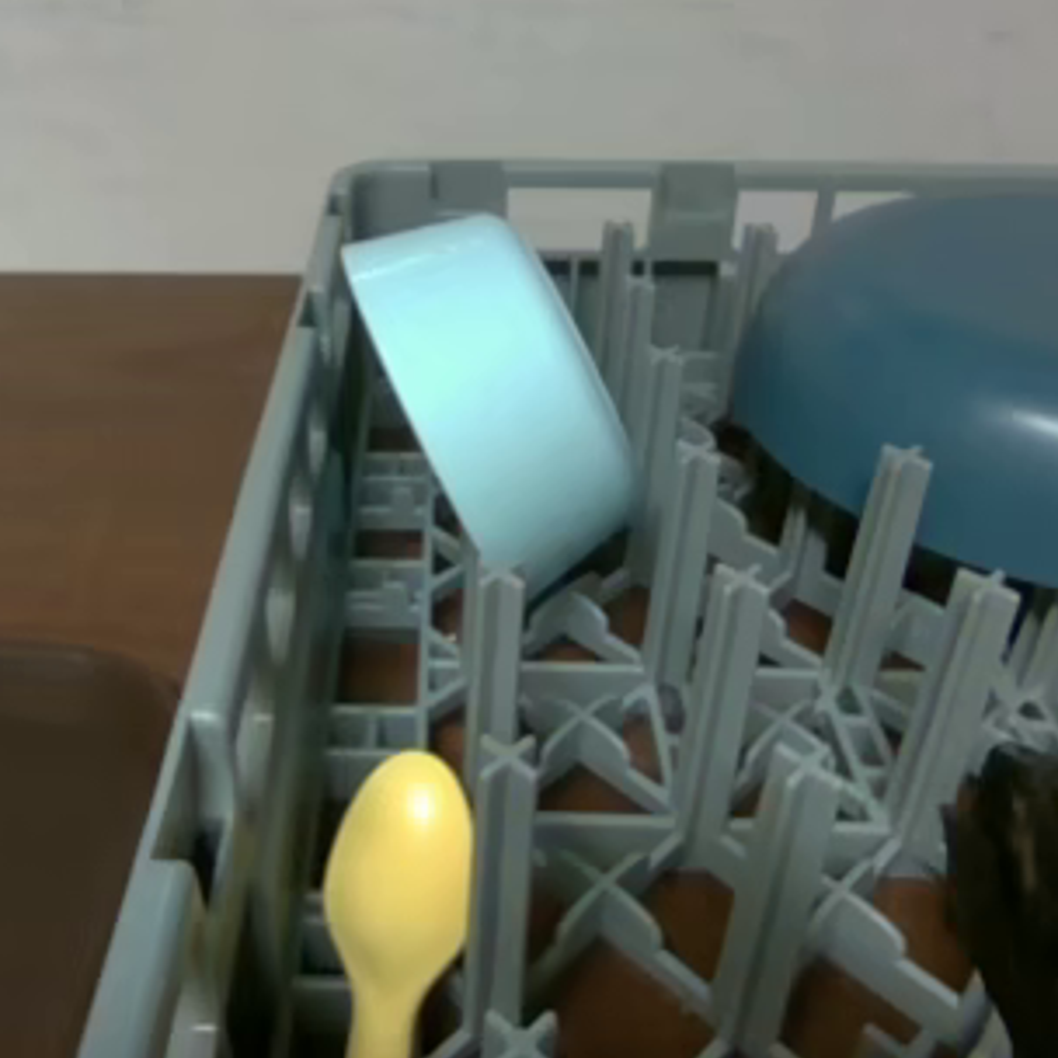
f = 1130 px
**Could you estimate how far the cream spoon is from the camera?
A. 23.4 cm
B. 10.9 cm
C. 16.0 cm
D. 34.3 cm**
A. 23.4 cm

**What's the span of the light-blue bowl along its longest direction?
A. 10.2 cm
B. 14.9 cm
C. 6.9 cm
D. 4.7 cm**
A. 10.2 cm

